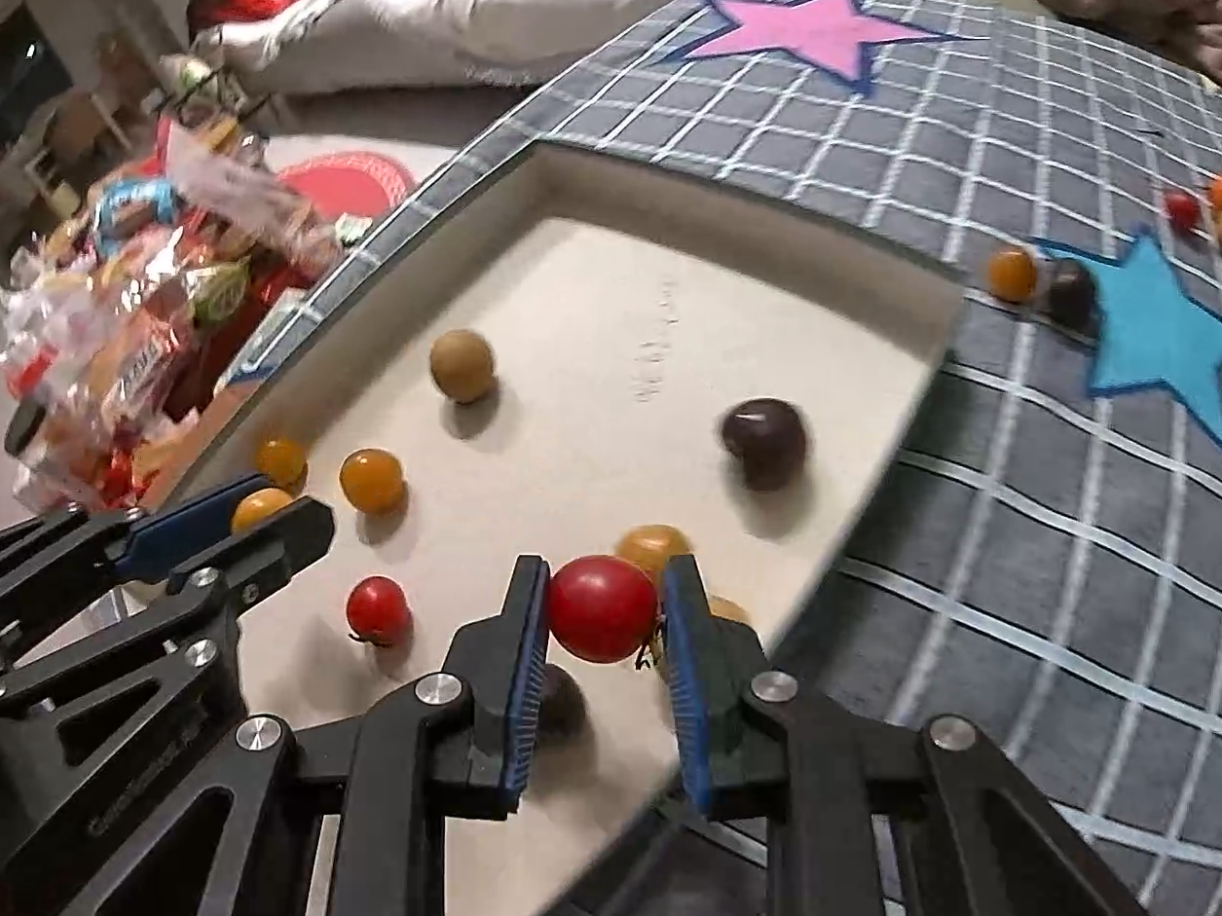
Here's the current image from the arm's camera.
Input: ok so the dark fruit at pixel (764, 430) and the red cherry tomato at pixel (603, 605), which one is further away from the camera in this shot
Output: dark fruit
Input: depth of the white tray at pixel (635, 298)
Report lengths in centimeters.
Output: 23.7
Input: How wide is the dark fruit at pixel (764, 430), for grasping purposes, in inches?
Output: 0.9
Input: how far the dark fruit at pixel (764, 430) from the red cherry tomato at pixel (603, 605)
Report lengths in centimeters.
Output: 7.8
